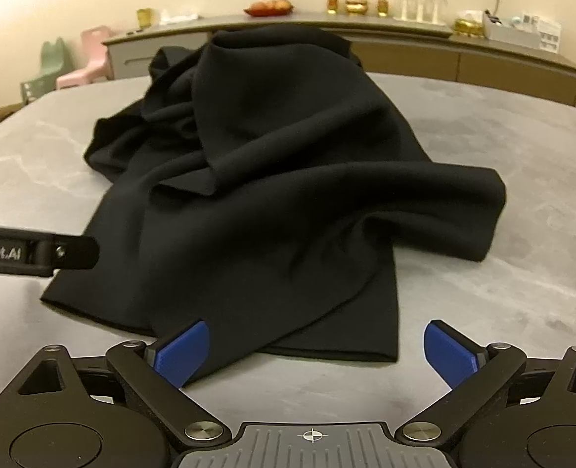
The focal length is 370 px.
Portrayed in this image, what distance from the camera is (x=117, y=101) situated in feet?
1.62

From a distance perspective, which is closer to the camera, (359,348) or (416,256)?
(359,348)

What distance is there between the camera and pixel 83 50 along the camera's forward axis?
6.780 feet

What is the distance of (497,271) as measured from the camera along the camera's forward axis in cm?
20.7

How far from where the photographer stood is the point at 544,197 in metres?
0.28

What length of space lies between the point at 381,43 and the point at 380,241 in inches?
54.55

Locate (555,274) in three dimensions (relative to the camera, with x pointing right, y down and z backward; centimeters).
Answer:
(17.8, 2.6, -20.0)

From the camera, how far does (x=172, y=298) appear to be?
0.18 metres

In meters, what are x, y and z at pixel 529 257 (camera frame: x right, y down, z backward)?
(0.164, 0.015, -0.215)

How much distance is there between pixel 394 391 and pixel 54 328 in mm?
191

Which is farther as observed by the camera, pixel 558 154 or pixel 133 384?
pixel 558 154

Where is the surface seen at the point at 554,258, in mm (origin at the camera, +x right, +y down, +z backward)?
(187, 16, -212)

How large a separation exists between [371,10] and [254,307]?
5.939 feet

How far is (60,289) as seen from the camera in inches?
7.81

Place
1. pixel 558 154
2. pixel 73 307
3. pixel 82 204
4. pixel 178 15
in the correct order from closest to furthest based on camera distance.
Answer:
pixel 73 307 → pixel 82 204 → pixel 558 154 → pixel 178 15

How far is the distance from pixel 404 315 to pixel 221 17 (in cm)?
195.9

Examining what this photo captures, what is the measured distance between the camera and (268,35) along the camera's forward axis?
254mm

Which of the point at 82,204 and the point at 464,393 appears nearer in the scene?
the point at 464,393

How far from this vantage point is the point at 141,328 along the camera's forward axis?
17.9 cm

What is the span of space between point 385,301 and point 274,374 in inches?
2.74

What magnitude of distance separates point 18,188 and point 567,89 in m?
1.82

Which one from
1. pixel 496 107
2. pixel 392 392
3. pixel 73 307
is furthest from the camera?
pixel 496 107

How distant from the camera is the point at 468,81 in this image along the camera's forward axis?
1.32 meters
